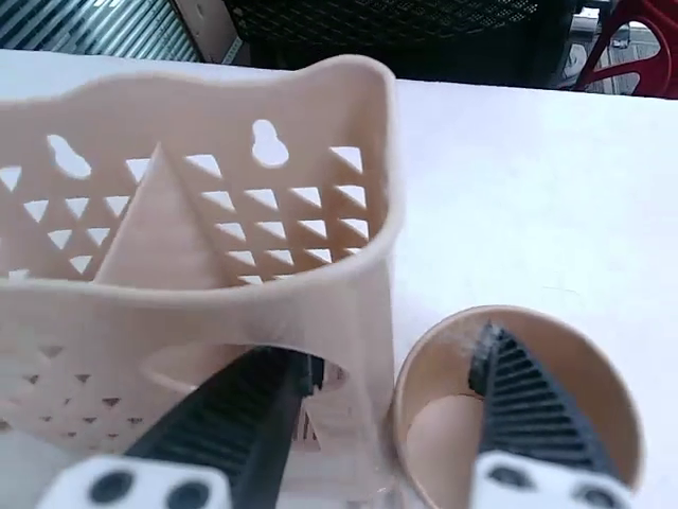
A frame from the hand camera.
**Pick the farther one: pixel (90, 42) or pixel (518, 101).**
pixel (90, 42)

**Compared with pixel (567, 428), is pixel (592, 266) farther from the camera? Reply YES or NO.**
YES

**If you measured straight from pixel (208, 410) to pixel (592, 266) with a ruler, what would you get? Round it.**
10 inches

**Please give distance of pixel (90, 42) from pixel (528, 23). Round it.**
32 inches

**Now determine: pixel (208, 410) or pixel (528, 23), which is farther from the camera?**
pixel (528, 23)

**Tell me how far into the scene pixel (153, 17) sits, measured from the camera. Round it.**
42 inches

